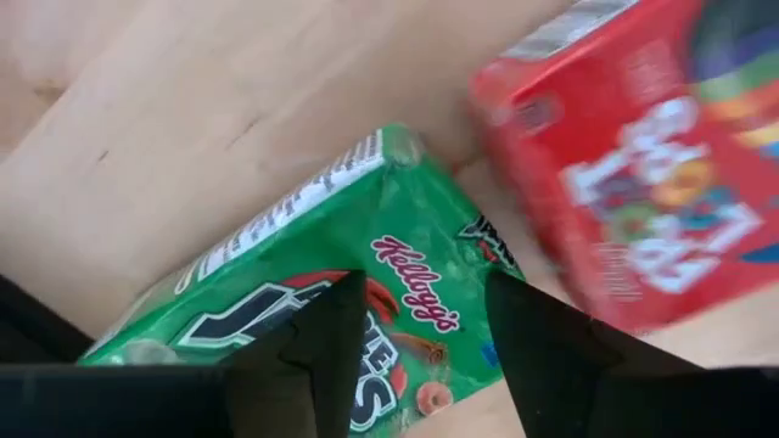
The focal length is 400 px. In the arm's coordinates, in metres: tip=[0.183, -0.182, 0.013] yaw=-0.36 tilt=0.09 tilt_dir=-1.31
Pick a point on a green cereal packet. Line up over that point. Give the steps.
Green cereal packet: at (380, 218)
Going straight down, the gripper lands at: (429, 291)
Gap right in the image ≈ -0.013 m
Gap up in the image ≈ 0.025 m
Image right, in the arm's axes = (cos(yaw), sin(yaw)) = (cos(-0.36), sin(-0.36)) = (0.936, -0.352)
Image up, in the arm's axes = (-sin(yaw), cos(yaw)) = (0.352, 0.936)
Move = gap right · image right + gap up · image up = -0.013 · (0.936, -0.352) + 0.025 · (0.352, 0.936) = (-0.003, 0.028) m
Target = tip + move = (0.183, -0.182) + (-0.003, 0.028) = (0.180, -0.154) m
Distance to move = √((-0.003)² + 0.028²) = 0.028 m
Lined up before the move (within 0.02 m)? 0.028 ≥ 0.02, so no
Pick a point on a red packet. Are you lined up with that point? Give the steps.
Red packet: at (626, 102)
Going straight down, the gripper lands at: (429, 291)
Gap right in the image ≈ 0.030 m
Gap up in the image ≈ 0.053 m
Image right, in the arm's axes = (cos(yaw), sin(yaw)) = (cos(-0.36), sin(-0.36)) = (0.936, -0.352)
Image up, in the arm's axes = (-sin(yaw), cos(yaw)) = (0.352, 0.936)
Move = gap right · image right + gap up · image up = 0.030 · (0.936, -0.352) + 0.053 · (0.352, 0.936) = (0.047, 0.039) m
Target = tip + move = (0.183, -0.182) + (0.047, 0.039) = (0.230, -0.143) m
Distance to move = √(0.047² + 0.039²) = 0.061 m
Lined up (within 0.02 m)? 0.061 ≥ 0.02, so no
